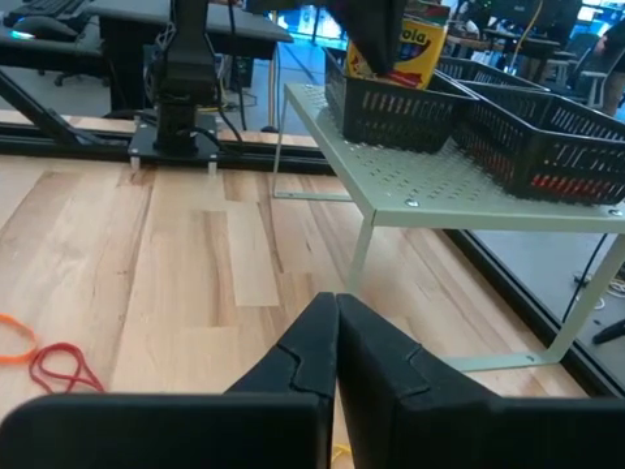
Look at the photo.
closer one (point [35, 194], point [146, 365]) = point [146, 365]
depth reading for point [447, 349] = 39 centimetres
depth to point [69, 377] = 29 centimetres
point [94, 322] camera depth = 34 centimetres
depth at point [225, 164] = 64 centimetres
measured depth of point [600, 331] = 181 centimetres
